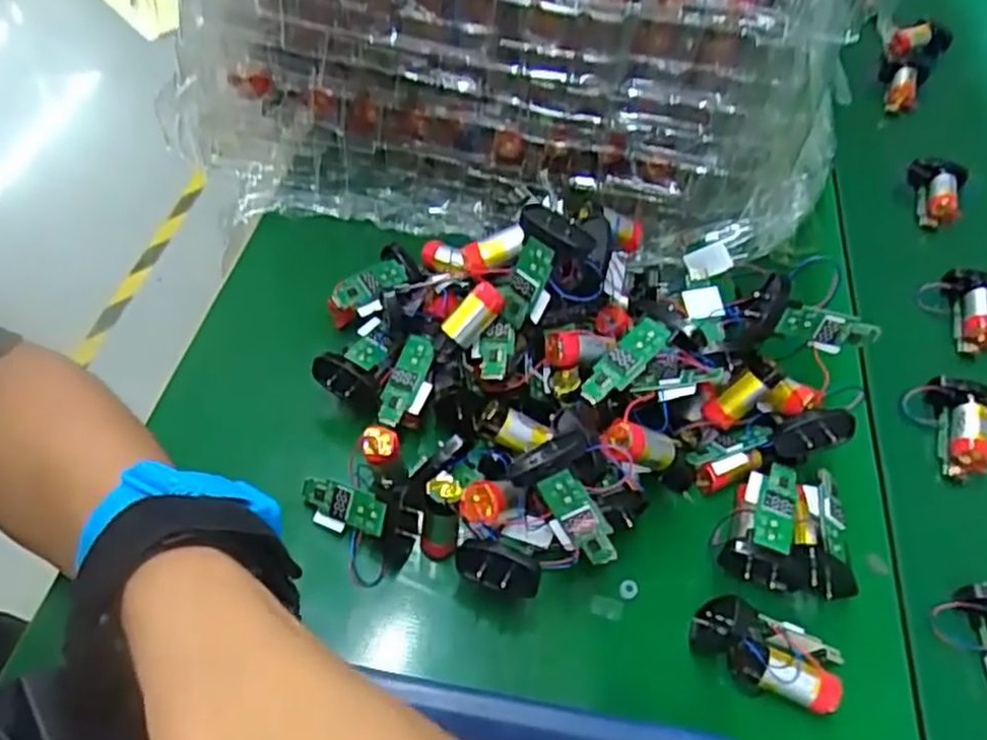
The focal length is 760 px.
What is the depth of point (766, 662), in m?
0.276
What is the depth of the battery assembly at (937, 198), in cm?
47.9
